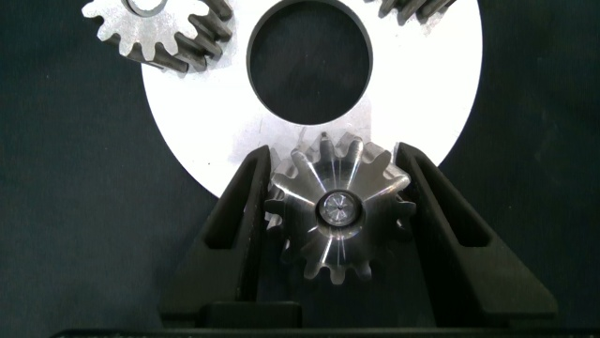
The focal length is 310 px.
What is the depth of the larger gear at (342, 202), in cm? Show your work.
Real span ≈ 4.8 cm
Endpoints: (284, 260), (390, 156)
Apparent span = √((390 - 284)² + (260 - 156)²) = 148 px
Distance = focal length × real span / apparent span = 310 × 4.8 / 148 = 10.1 cm
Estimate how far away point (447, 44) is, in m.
0.12
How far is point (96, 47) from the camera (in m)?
0.13
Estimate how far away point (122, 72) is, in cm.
13.0
